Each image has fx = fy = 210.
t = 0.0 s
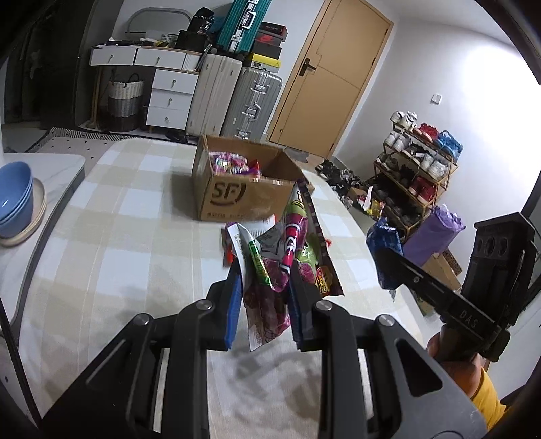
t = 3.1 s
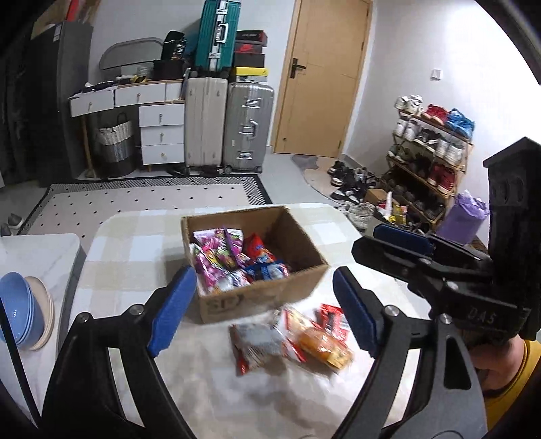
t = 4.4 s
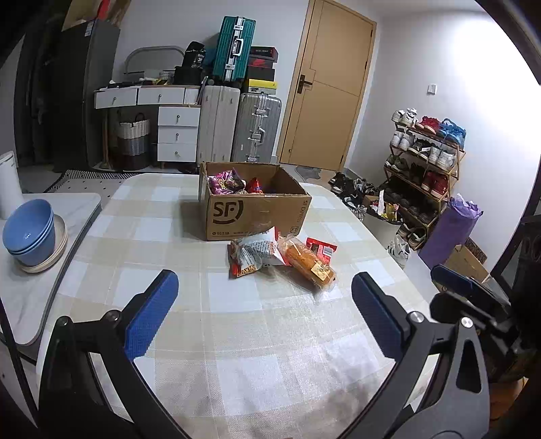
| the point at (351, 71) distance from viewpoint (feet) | 8 |
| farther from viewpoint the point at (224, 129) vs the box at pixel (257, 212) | point at (224, 129) |
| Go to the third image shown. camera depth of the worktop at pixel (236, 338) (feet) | 1 |
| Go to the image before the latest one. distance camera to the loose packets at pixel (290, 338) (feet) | 1 |
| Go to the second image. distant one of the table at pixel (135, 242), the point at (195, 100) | point at (195, 100) |
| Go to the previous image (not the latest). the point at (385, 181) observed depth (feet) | 7 |
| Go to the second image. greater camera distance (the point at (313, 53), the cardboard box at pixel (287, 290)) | point at (313, 53) |
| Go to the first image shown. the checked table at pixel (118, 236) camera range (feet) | 1 |
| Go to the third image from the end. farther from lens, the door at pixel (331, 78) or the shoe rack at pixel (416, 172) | door |
